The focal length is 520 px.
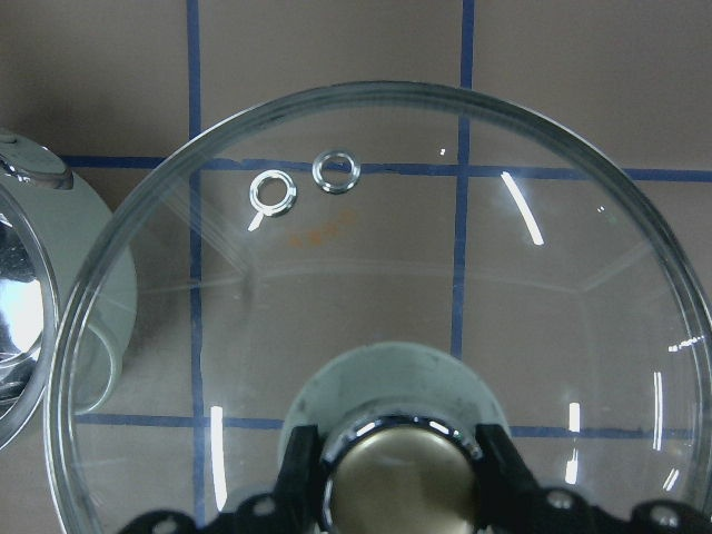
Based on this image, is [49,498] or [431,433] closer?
[431,433]

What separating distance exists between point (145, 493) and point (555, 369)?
387 mm

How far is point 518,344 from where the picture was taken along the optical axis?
1.543 ft

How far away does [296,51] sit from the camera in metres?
0.44

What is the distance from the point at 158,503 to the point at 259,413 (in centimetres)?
11.8

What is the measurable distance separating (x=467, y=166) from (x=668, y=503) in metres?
0.38

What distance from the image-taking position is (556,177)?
452 mm

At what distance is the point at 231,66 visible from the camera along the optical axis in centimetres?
44.5

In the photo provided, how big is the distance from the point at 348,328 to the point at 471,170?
0.586 feet

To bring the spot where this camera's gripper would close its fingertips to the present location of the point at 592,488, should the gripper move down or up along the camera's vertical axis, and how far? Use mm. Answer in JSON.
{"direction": "down", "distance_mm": 129}

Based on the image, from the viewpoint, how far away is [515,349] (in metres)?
0.47

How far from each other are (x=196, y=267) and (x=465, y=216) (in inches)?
9.64

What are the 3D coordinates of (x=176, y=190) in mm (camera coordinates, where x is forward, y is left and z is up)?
(193, 68, 29)

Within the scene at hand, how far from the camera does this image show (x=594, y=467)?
44.6 centimetres

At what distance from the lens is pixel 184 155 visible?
0.19 metres

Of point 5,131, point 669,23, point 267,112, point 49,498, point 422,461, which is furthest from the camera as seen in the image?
point 49,498

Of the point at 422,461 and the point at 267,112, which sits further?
the point at 267,112

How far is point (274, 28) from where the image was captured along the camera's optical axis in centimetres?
44.0

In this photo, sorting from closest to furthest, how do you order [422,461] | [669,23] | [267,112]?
[422,461] < [267,112] < [669,23]

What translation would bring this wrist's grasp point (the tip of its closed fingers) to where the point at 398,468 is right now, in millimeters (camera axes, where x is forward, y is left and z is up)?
(-33, 2, 8)

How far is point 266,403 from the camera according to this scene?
47.9cm

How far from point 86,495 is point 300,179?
0.32 metres

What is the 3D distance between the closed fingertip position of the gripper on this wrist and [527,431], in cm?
36.2

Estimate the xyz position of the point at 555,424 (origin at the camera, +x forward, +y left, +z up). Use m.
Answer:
(0.475, -0.182, -0.143)

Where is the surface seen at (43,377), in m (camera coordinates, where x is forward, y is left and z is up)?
(0.344, 0.210, -0.073)

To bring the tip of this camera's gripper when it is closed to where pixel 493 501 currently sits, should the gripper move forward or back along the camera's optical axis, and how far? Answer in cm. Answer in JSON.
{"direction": "back", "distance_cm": 2.8}

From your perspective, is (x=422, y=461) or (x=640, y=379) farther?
(x=640, y=379)
